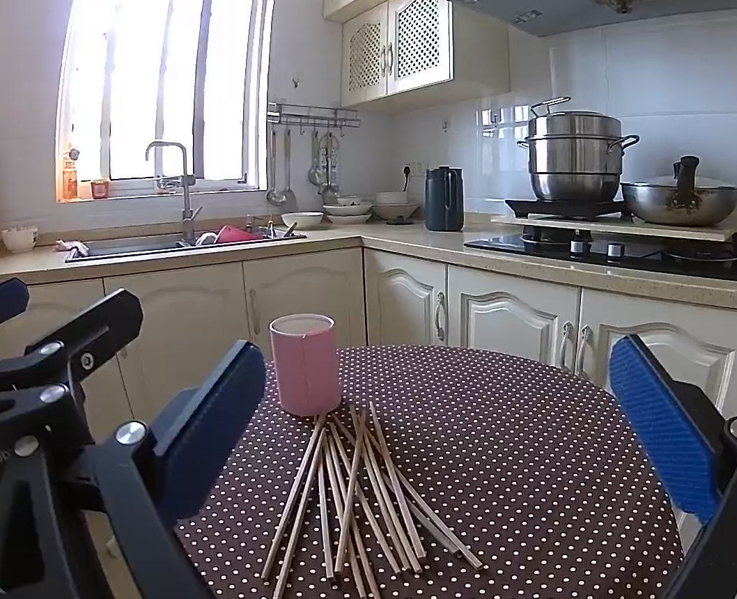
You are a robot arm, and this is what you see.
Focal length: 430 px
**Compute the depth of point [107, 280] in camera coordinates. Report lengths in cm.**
101.9 cm.

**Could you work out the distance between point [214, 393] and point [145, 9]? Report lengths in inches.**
78.9 in.

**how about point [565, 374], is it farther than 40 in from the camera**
No.

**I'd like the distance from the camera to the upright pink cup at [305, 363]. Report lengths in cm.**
50.9 cm.

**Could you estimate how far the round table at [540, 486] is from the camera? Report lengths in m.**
0.360 m.

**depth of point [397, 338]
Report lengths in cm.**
142.0 cm.

